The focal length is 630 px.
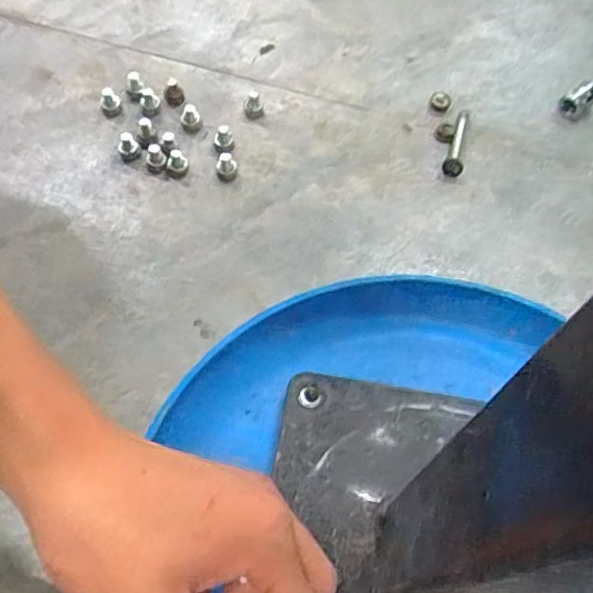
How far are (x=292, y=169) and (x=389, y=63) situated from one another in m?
0.132

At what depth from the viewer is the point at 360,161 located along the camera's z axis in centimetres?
43.9

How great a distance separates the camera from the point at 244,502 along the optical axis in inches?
8.95

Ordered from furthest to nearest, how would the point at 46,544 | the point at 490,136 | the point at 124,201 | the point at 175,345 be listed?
the point at 490,136
the point at 124,201
the point at 175,345
the point at 46,544

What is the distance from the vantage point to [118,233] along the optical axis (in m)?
0.400

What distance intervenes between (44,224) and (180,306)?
0.111 metres

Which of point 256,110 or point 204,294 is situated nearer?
point 204,294

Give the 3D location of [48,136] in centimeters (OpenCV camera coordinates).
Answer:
(-17.5, -11.3, 44.1)

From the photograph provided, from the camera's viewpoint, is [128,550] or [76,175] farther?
[76,175]

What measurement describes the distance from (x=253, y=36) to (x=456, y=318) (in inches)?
11.46

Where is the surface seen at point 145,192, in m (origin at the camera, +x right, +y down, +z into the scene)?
(-0.101, -0.070, 0.419)

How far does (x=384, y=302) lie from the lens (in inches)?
14.15

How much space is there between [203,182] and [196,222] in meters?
0.035

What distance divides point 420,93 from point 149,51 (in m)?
0.213

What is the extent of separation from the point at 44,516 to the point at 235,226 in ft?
0.775

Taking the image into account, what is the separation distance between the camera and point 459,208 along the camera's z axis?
42.2cm

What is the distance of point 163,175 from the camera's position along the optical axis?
0.426m

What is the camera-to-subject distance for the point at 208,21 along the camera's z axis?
50.9cm

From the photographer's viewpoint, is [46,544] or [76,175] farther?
[76,175]

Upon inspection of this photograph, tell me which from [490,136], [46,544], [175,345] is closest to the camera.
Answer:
[46,544]

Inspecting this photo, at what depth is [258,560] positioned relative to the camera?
219 mm

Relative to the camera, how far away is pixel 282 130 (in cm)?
45.2

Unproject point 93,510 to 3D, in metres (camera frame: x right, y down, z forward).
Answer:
(-0.066, 0.069, 0.205)
